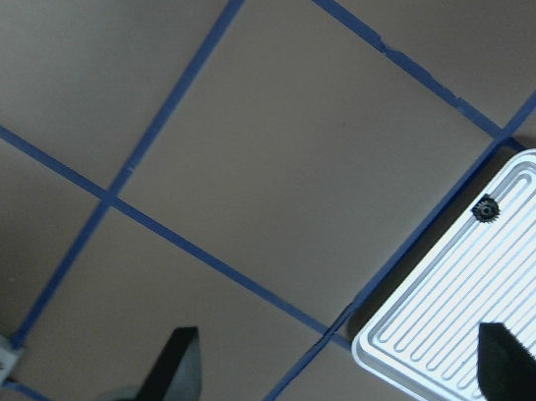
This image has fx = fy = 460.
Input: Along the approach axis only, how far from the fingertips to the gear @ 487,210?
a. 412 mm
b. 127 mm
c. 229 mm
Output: c. 229 mm
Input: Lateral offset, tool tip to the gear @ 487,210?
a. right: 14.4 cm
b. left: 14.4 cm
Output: a. right: 14.4 cm
